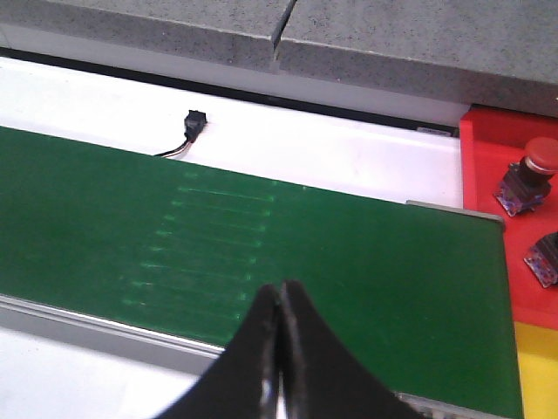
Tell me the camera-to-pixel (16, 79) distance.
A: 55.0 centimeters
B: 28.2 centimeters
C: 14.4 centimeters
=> A
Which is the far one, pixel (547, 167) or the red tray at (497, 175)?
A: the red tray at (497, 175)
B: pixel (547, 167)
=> A
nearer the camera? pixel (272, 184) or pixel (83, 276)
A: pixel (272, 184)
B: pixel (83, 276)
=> B
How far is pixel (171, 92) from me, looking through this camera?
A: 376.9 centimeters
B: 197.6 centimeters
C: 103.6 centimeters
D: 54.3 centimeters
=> D
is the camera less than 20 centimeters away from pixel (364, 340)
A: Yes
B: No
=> B
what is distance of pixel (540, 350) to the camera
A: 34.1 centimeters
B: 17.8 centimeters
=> A
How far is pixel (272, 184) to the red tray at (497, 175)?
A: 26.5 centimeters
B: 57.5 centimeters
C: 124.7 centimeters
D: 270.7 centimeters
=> A
